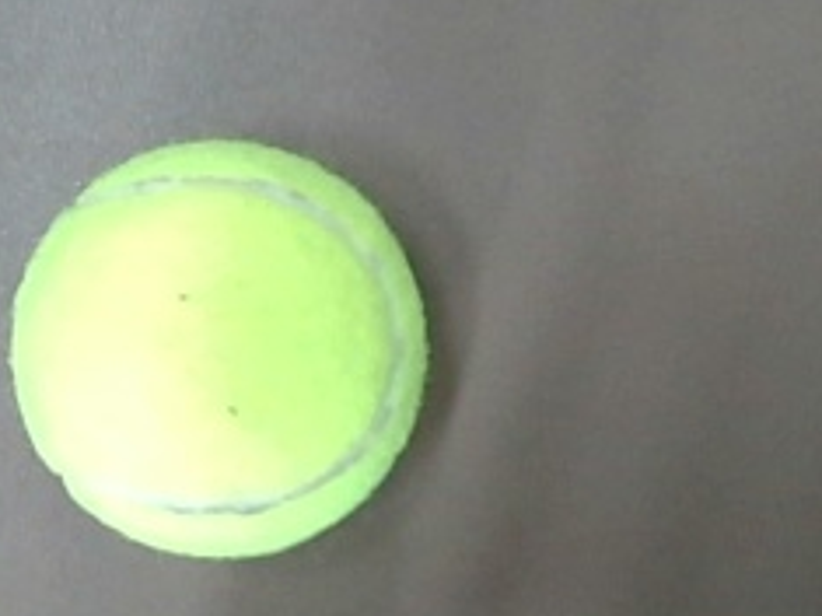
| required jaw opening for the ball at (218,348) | 68 mm |
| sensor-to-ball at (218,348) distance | 205 mm |
